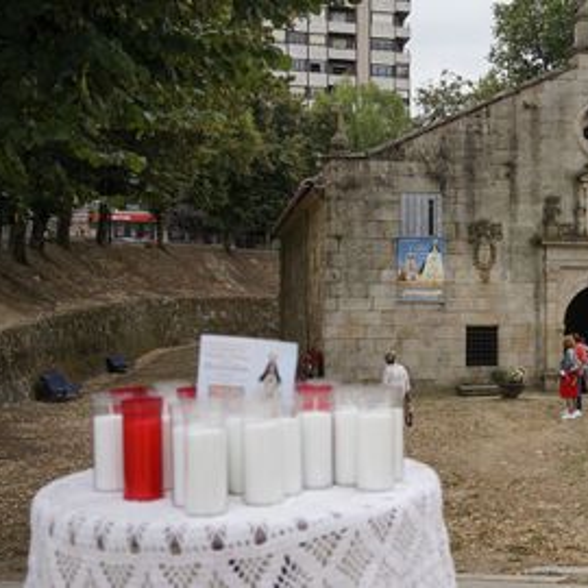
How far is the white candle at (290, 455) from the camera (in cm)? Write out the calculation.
Endpoints: (290, 416), (294, 495)
Real size: about 30.9 cm
Size in the image = sqrt((294 - 290)^2 + (495 - 416)^2) = 79 px
Focal length: about 1100 px
Distance = focal length * real size / size in the image = 1100 * 30.9 / 79 = 430.3 cm
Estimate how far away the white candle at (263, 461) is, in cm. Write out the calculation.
Endpoints: (262, 419), (264, 505)
Real size: about 32.9 cm
Size in the image = sqrt((264 - 262)^2 + (505 - 419)^2) = 86 px
Distance = focal length * real size / size in the image = 1100 * 32.9 / 86 = 420.8 cm
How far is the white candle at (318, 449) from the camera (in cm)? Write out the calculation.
Endpoints: (315, 410), (319, 488)
Real size: about 31.3 cm
Size in the image = sqrt((319 - 315)^2 + (488 - 410)^2) = 78 px
Distance = focal length * real size / size in the image = 1100 * 31.3 / 78 = 441.4 cm
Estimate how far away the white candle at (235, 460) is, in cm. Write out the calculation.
Endpoints: (234, 415), (235, 495)
Real size: about 30.6 cm
Size in the image = sqrt((235 - 234)^2 + (495 - 415)^2) = 80 px
Distance = focal length * real size / size in the image = 1100 * 30.6 / 80 = 420.8 cm
